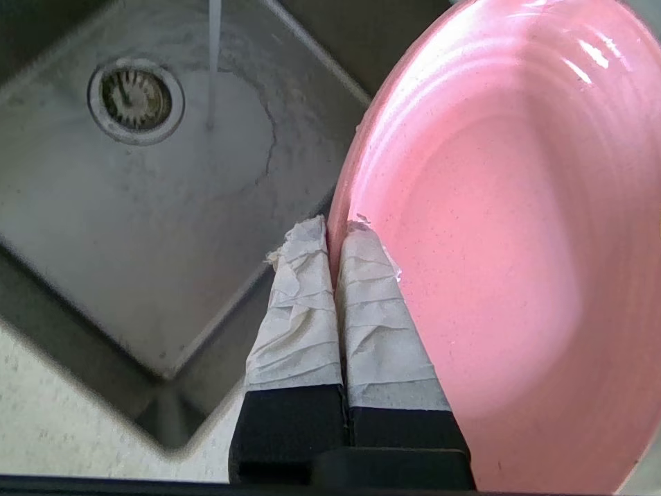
how wide would u say the drain strainer at (135, 92) is
Tell me briefly.
For the drain strainer at (135, 92), the width is 4.5 inches.
For this image, determine the depth of the drain strainer at (135, 92). Tell me briefly.
Measured from the camera, the drain strainer at (135, 92) is 22.9 inches away.
